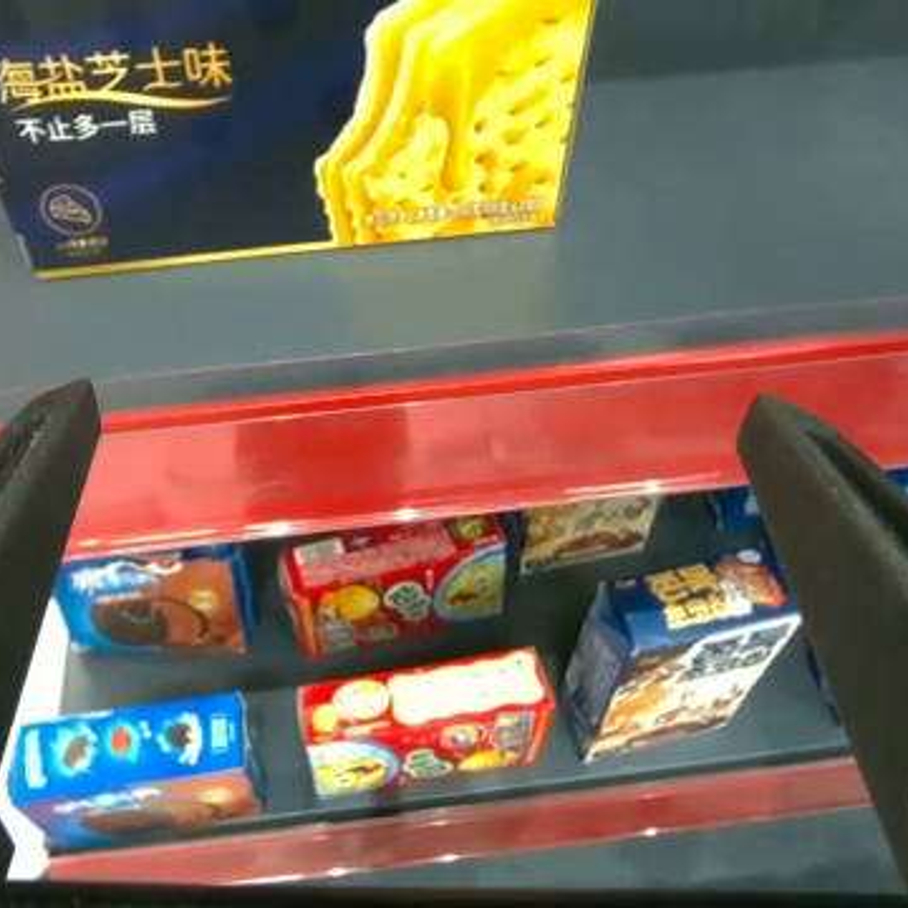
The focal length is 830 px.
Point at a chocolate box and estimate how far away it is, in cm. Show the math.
Location: (422, 722)
Edges: (306, 744), (550, 701)
Size in the image = sqrt((550 - 306)^2 + (744 - 701)^2) = 248 px
Actual size: about 13.9 cm
Distance = focal length * actual size / size in the image = 830 * 13.9 / 248 = 46.5 cm
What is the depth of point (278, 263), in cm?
23.7
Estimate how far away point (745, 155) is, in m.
0.269
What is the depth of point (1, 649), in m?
0.092
